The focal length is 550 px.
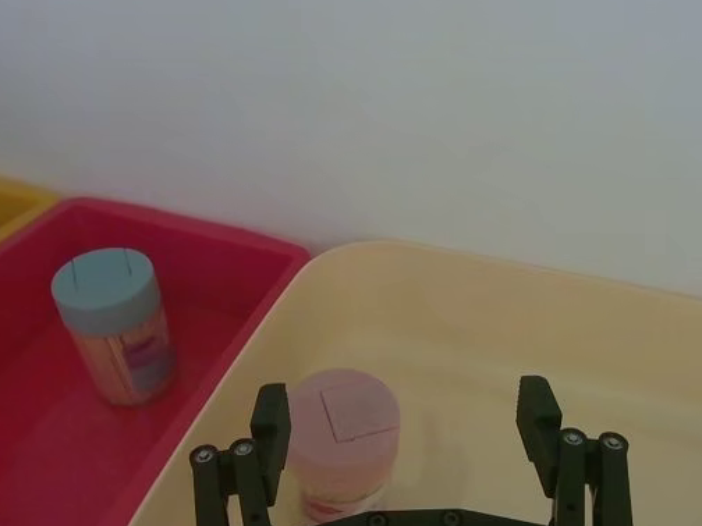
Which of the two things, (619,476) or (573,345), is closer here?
(619,476)

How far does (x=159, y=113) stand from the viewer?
335mm

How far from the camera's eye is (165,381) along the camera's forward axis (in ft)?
1.06

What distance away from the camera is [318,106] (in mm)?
301

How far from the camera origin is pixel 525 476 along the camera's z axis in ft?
0.96

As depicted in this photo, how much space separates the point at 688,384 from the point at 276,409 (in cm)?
27.0

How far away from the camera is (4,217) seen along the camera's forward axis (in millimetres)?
389

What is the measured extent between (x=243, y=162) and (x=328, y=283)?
9.1 centimetres

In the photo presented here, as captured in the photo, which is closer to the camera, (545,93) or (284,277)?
(545,93)

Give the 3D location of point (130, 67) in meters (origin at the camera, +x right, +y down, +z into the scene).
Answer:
(-0.126, -0.112, 0.322)

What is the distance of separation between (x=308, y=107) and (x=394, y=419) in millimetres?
175

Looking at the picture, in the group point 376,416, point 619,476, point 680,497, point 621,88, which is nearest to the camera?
point 619,476

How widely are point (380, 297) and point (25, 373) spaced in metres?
0.22

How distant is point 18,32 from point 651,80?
0.34 meters

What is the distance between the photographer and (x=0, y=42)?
1.105 feet

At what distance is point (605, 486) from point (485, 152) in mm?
192

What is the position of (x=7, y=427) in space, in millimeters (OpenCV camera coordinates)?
(-189, 92, 308)

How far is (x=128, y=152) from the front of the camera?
358 mm

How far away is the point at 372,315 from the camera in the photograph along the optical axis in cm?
35.1

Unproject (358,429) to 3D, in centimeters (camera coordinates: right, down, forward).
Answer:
(0.3, 6.7, 21.8)

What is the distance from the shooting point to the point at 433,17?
254 mm

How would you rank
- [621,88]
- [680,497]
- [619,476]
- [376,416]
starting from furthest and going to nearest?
[680,497], [621,88], [376,416], [619,476]

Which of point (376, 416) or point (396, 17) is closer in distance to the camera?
point (376, 416)
